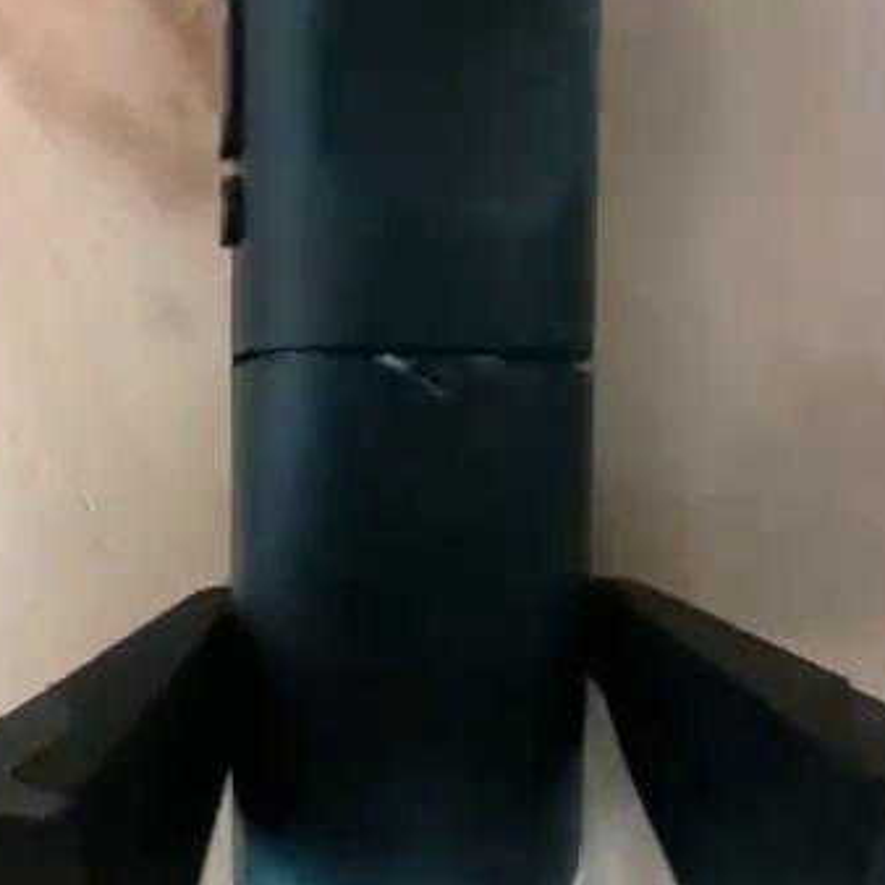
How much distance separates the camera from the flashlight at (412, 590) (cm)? 8.3 cm
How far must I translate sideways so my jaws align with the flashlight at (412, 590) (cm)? Left: 0.3 cm
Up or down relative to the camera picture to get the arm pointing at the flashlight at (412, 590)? Up
